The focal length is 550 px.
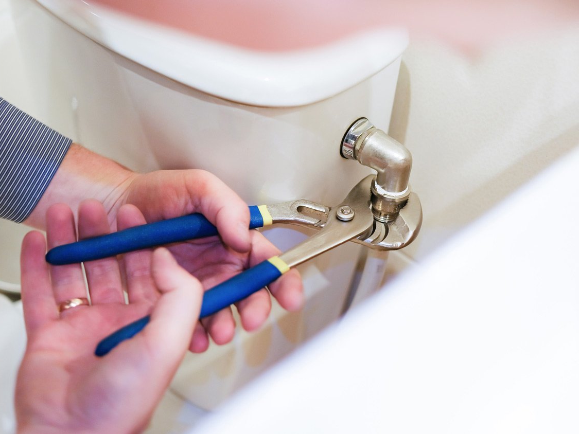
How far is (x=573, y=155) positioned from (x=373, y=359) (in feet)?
0.59

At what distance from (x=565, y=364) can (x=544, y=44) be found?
23 centimetres

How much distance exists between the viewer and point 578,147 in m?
0.31

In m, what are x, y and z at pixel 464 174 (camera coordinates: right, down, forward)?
(0.17, -0.04, 0.52)

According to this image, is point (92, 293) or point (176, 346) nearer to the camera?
point (176, 346)

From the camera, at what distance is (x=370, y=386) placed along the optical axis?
218 millimetres

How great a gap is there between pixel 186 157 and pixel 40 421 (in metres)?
0.22

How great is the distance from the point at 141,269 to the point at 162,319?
14 centimetres

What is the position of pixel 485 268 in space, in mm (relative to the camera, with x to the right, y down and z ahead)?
(92, 24, 259)

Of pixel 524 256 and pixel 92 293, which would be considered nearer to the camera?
pixel 524 256

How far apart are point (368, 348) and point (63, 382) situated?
0.17m

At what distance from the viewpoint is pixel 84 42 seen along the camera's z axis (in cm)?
42

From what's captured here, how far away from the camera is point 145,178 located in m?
0.44

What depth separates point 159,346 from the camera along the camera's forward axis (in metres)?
0.25

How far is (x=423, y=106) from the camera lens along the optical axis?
52 cm

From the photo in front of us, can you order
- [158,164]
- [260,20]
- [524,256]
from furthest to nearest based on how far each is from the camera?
[158,164], [260,20], [524,256]

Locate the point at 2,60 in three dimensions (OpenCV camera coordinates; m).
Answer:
(-0.33, -0.18, 0.64)

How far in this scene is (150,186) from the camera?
1.43ft

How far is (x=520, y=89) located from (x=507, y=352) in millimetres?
246

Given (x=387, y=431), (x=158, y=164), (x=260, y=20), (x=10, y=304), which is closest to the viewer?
(x=387, y=431)

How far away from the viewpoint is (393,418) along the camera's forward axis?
0.23 m

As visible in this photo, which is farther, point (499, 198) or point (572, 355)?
point (499, 198)

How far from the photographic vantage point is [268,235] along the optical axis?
0.49 m
